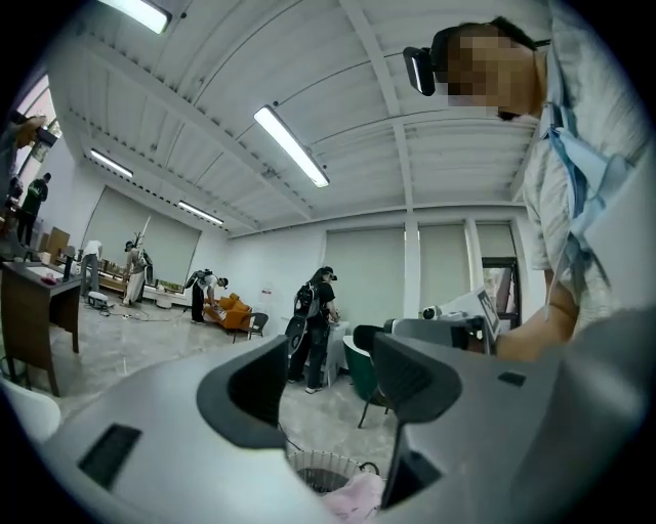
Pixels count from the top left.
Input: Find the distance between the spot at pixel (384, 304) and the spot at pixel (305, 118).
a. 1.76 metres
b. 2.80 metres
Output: b
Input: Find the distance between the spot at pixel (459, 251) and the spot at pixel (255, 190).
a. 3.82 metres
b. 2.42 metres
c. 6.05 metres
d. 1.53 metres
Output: a
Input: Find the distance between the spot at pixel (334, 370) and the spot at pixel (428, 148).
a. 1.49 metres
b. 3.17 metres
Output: b
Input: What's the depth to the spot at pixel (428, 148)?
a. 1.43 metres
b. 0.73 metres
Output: a
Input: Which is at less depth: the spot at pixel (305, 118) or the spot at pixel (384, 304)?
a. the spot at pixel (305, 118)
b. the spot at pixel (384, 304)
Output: a
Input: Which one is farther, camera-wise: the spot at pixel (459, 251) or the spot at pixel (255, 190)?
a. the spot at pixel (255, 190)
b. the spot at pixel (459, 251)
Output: a
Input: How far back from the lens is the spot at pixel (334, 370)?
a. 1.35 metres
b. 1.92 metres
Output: b
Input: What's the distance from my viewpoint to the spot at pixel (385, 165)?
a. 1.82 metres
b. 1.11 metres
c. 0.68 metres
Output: a
